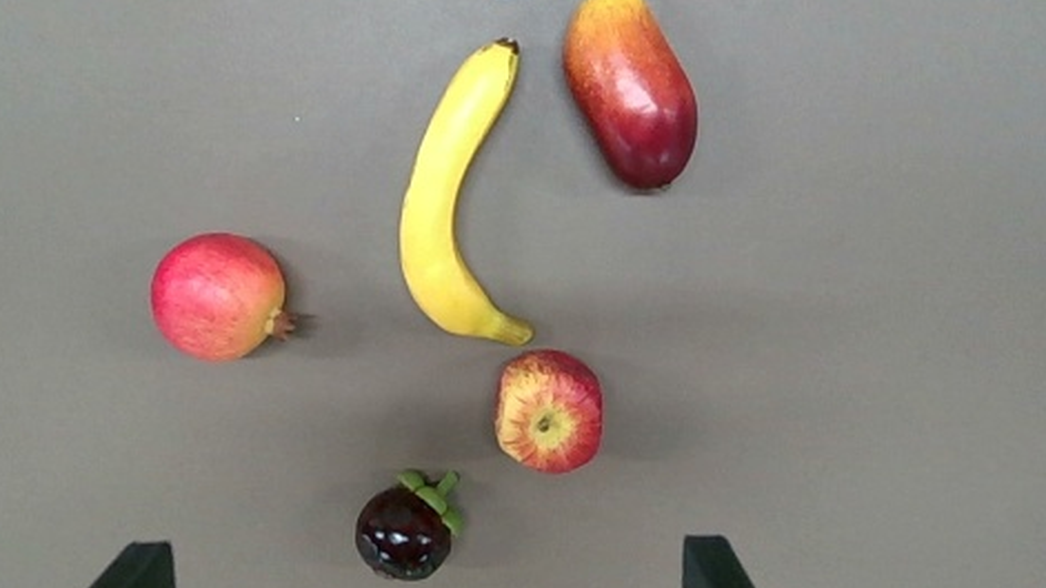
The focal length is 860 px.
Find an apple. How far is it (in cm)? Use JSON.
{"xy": [549, 391], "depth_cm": 50.2}
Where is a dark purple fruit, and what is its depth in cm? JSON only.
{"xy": [405, 529], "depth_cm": 52.9}
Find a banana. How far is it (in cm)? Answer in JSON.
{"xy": [445, 289], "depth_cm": 52.7}
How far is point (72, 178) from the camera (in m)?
0.56
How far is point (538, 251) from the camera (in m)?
0.56
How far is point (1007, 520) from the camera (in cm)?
56.7
